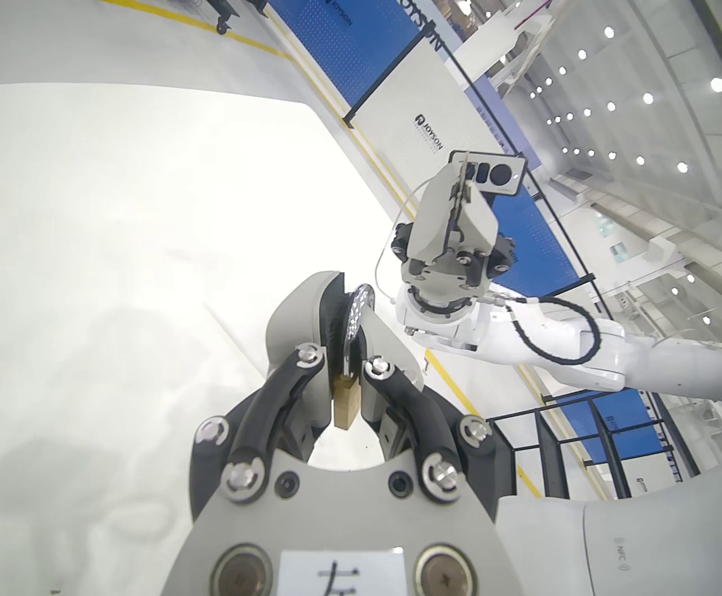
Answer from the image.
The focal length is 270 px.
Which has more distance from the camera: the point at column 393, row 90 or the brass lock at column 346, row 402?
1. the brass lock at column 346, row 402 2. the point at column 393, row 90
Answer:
2
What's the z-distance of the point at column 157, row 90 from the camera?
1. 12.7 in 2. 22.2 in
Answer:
1
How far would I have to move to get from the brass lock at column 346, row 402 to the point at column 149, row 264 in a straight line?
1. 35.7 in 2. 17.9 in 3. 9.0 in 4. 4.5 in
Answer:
3
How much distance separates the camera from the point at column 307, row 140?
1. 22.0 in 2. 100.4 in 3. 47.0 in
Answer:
1
